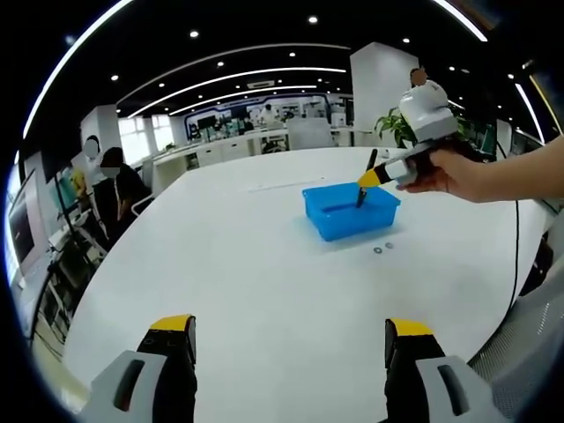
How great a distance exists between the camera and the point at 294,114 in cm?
454.6

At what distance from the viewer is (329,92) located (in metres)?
4.292

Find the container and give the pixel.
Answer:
(350, 211)

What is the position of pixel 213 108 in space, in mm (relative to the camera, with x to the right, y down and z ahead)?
(-2357, -3577, 4437)

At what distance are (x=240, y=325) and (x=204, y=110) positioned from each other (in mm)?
6205

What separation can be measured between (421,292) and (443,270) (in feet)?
0.228

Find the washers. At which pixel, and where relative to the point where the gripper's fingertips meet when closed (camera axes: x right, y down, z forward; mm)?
(380, 249), offset (142, -21, 165)

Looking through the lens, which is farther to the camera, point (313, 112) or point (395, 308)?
point (313, 112)

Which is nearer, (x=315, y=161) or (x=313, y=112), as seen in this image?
(x=315, y=161)

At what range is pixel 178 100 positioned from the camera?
12.318 ft

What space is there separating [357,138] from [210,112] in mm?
4374

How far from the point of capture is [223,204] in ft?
1.589

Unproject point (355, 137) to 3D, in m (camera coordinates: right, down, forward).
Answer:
(1.191, -1.678, 3.036)

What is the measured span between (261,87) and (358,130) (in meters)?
3.498

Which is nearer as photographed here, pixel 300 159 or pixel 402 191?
pixel 402 191

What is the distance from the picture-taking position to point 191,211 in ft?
1.540

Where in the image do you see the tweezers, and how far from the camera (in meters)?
(361, 187), 0.283 meters

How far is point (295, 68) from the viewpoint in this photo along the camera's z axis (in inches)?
125.29

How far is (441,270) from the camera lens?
0.219m

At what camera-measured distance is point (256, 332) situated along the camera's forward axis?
0.186 meters
